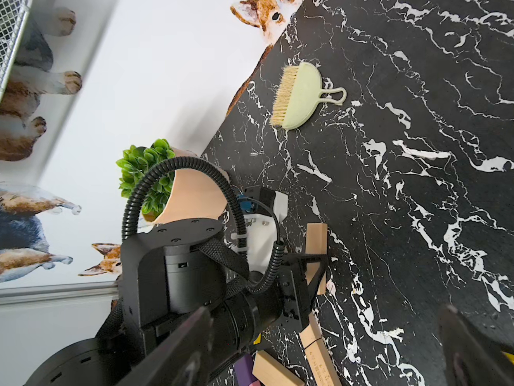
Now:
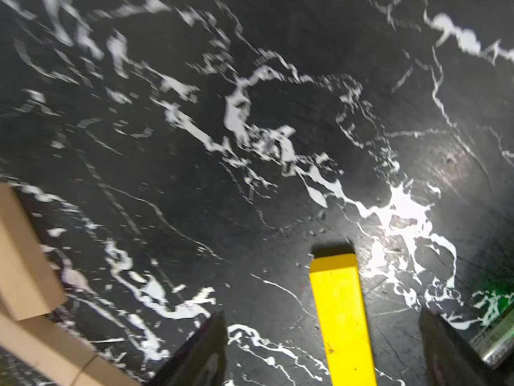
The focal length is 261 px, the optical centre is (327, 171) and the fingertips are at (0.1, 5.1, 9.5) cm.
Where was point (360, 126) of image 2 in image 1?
out of view
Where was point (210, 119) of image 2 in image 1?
[435, 232]
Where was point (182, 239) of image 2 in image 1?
[396, 291]
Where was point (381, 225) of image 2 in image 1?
out of view
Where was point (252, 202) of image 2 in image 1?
[447, 287]
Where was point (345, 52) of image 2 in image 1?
out of view
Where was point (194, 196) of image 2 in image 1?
[412, 269]
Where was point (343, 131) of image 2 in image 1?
out of view
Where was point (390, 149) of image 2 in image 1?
out of view
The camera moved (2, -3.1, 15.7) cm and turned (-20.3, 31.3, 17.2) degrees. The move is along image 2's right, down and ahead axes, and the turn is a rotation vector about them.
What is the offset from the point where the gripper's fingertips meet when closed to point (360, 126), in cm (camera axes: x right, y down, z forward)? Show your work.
In image 1: out of view, so can't triangulate
Estimated depth ≈ 15.4 cm
Right of the camera ≈ 1.9 cm
Down from the camera ≈ -2.5 cm
Offset = (right, down, depth) − fingertips = (1.9, -2.5, 15.4) − (0.1, 5.1, 9.5) = (1.8, -7.6, 5.9) cm
Would the fingertips close on that exact spot? no
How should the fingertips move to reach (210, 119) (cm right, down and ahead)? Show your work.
In image 1: (435, 232)
Lens distortion: small
Without the rotation = (435, 232) rotated by (20.3, -31.3, -17.2) degrees = (285, 125)
Parallax in x = 285 − 210 = 75 px
Pixels from centre = 285 − 327 = -42 px
Depth = (focal length × move right − pixels from centre × move ahead) ÷ parallax = (261 × 2 − (-42) × 15.7) ÷ 75 = (522 − (-659.4)) ÷ 75 = 1181.4 ÷ 75 = 15.8 cm
Right of the camera ≈ -7.1 cm
Down from the camera ≈ -2.9 cm
Offset = (right, down, depth) − fingertips = (-7.1, -2.9, 15.8) − (0.1, 5.1, 9.5) = (-7.2, -8.0, 6.3) cm
Would the fingertips close on that exact spot? no
